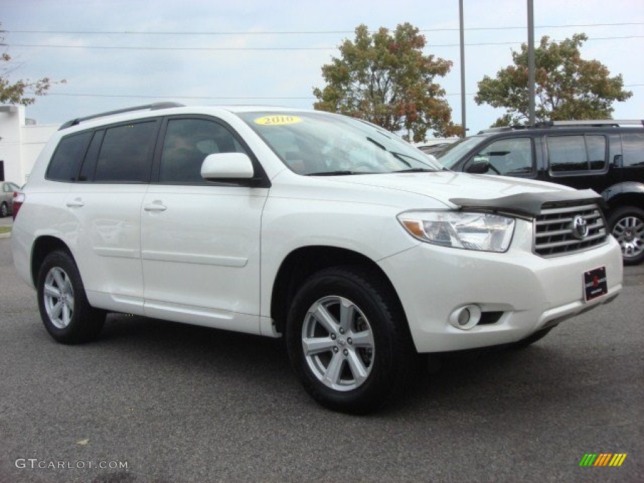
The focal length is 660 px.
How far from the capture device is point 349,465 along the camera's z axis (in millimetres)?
3049

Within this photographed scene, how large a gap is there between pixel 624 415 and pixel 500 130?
6088 mm

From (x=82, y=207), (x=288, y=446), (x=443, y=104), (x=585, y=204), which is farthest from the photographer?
(x=443, y=104)

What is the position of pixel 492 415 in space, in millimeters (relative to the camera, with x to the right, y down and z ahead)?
(926, 943, 3566)

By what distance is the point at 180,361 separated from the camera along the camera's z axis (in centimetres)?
489

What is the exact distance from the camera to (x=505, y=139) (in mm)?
8672

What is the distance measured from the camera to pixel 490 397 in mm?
3857

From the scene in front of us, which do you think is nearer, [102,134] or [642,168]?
[102,134]

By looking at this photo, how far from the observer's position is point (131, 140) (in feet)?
16.6

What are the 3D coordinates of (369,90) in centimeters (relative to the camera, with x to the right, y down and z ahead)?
(239, -759, 3312)

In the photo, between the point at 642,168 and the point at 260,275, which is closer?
the point at 260,275

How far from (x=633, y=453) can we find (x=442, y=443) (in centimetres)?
87

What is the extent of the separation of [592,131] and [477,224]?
6294mm

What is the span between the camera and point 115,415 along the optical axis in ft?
12.4

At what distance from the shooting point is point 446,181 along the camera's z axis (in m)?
3.96

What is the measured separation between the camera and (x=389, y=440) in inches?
130

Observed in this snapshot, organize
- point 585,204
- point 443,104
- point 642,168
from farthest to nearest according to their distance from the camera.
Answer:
point 443,104, point 642,168, point 585,204

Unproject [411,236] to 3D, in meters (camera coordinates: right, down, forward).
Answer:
(0.45, -0.03, 3.32)

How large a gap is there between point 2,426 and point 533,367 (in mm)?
3283

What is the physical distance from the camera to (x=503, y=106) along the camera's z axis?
34.2m

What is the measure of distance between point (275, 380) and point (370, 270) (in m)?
1.25

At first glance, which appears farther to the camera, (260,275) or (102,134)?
(102,134)

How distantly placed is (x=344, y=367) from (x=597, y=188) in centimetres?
619
